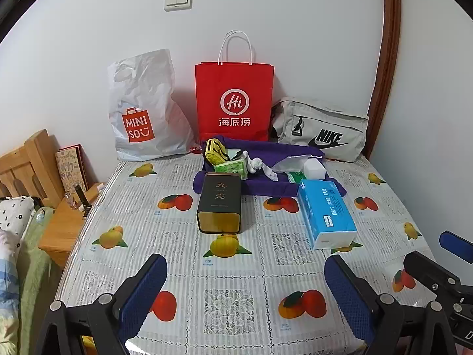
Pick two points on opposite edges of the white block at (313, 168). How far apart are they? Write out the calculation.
Physical size: about 6.0 cm
Edges: (302, 168), (325, 168)
Apparent size = 325 - 302 = 23 px
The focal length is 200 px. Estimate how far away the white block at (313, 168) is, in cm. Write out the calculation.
Distance from the camera = focal length * physical size / apparent size = 200 * 6.0 / 23 = 52.2 cm
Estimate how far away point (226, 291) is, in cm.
30.6
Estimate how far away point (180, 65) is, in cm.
53.6
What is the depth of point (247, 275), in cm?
33.0
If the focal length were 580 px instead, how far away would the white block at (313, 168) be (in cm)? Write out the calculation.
Distance from the camera = focal length * physical size / apparent size = 580 * 6.0 / 23 = 151.3 cm
